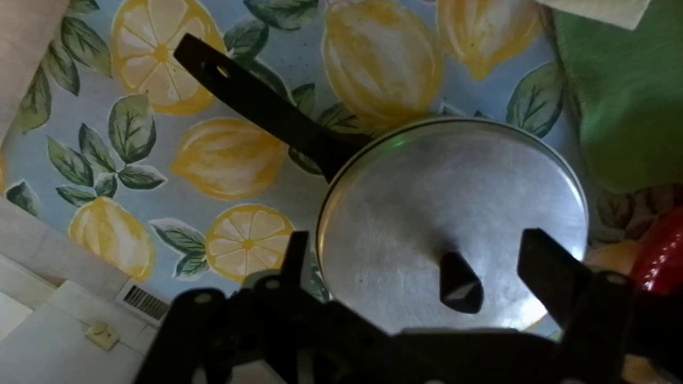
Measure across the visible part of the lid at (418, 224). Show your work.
Real size ≈ 14.9 cm
Endpoints: (318, 227), (587, 221)
Size in pixels = √((587 - 318)² + (227 - 221)²) = 269 px
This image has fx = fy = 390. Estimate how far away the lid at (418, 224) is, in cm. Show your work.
Distance = focal length × real size / size in pixels = 390 × 14.9 / 269 = 21.6 cm
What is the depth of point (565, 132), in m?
0.262
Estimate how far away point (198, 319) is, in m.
0.097
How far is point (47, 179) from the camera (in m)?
0.303
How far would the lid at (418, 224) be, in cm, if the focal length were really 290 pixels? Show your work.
Distance = focal length × real size / size in pixels = 290 × 14.9 / 269 = 16.1 cm
